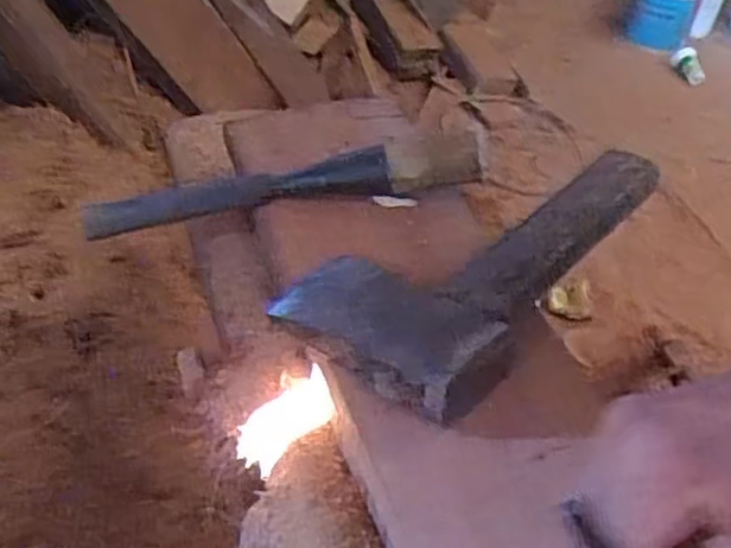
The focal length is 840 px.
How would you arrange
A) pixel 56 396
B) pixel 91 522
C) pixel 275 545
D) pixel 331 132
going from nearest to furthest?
1. pixel 275 545
2. pixel 331 132
3. pixel 91 522
4. pixel 56 396

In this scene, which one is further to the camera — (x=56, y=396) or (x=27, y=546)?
(x=56, y=396)

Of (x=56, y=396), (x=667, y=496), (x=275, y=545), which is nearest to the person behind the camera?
(x=667, y=496)

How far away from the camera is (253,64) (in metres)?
1.434

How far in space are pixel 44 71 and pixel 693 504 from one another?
1.145 m

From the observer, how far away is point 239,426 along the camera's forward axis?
476mm

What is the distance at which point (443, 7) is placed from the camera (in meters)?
2.086

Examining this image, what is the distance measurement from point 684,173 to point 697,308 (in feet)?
1.545

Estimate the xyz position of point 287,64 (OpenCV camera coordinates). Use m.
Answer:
(-0.138, -0.372, 1.486)

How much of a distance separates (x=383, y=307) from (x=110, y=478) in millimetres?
416

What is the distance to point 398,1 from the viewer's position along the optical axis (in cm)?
203.4

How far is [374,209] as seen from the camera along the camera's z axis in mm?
514

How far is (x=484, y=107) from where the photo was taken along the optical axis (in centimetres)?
199.0

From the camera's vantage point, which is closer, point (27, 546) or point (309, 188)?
point (309, 188)

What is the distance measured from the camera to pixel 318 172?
512 mm

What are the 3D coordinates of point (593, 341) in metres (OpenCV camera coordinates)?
(0.387, 0.113, 1.423)

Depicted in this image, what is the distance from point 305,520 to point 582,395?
15.3cm

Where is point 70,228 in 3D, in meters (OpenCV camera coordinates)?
(-0.325, -0.050, 0.923)

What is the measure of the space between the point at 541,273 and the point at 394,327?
0.092 meters

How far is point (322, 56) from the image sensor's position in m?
1.739

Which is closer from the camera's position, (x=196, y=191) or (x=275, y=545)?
(x=275, y=545)

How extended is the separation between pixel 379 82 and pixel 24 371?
128.2 cm

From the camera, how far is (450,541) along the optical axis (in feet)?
1.203
